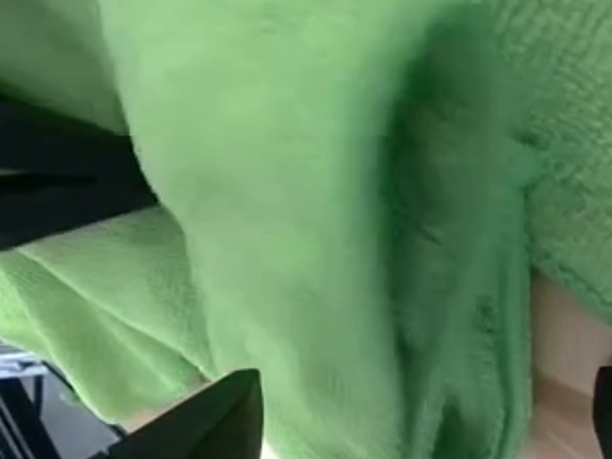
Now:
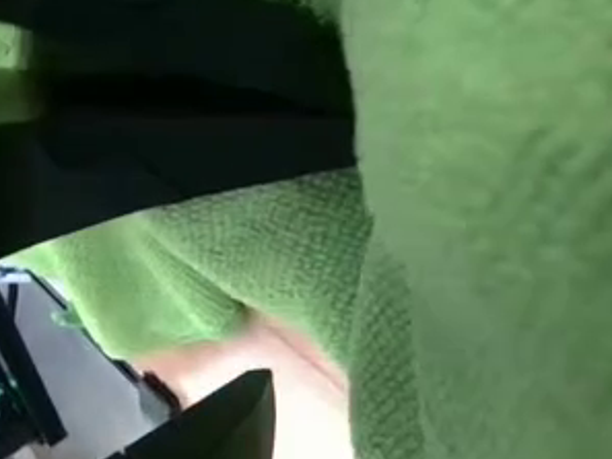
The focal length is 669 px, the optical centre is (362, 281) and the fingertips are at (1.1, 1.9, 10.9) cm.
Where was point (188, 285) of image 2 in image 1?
[149, 349]
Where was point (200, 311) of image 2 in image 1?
[166, 371]
